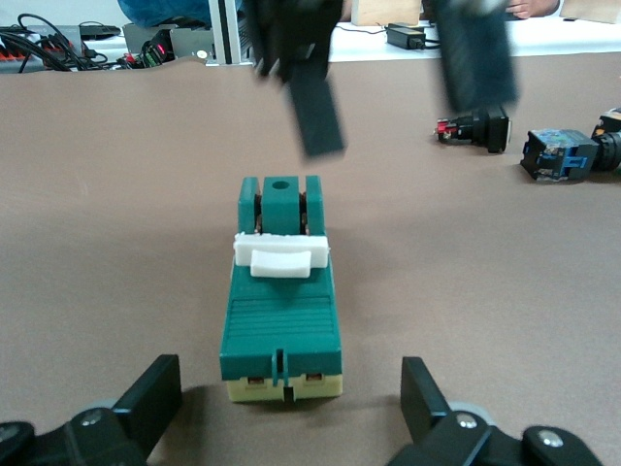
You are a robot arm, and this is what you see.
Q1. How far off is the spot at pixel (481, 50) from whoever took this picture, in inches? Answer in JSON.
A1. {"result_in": 5.8}

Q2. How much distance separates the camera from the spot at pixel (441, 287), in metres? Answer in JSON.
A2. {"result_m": 0.197}

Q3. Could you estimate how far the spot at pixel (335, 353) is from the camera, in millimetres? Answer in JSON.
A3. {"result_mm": 130}

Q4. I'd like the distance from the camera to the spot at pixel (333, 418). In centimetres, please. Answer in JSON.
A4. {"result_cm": 13.9}

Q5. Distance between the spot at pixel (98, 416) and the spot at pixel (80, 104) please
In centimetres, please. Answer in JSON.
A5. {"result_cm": 48.5}

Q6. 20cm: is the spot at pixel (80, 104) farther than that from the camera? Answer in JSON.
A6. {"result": true}

